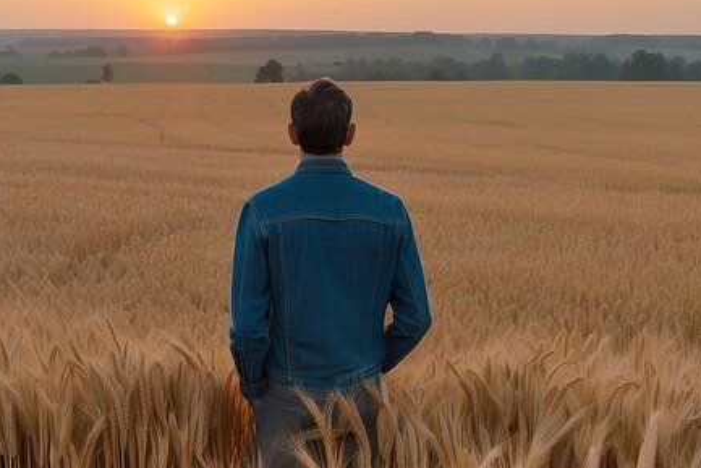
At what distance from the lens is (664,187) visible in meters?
14.3

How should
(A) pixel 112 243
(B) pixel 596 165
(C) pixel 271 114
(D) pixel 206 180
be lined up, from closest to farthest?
(A) pixel 112 243 < (D) pixel 206 180 < (B) pixel 596 165 < (C) pixel 271 114

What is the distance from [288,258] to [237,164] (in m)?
14.2

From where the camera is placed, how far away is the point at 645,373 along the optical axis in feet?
7.84

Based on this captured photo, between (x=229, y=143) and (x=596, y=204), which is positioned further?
(x=229, y=143)

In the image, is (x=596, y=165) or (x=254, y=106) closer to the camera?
(x=596, y=165)

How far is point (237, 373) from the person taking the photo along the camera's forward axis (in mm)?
2367

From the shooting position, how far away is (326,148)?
2.20 m

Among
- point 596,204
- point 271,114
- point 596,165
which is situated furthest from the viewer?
point 271,114

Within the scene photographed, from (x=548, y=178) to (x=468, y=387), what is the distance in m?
13.8

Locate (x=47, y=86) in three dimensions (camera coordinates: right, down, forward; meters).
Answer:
(-18.04, -8.78, 51.01)

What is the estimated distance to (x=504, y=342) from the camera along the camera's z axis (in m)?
2.86

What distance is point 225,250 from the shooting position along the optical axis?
6593 millimetres

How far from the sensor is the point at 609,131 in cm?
2698

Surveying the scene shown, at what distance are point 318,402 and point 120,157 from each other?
1507cm

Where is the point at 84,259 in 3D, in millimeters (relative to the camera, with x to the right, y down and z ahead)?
(-2017, 197, 6507)

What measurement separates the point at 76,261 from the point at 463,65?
72413mm

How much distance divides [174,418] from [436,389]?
0.71 m

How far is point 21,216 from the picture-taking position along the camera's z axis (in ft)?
27.0

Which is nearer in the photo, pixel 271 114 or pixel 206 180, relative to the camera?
pixel 206 180

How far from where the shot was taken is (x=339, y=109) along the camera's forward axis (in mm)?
2149

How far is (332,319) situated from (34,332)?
1143 millimetres

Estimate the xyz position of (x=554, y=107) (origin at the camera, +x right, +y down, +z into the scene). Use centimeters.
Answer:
(843, -522, 3579)
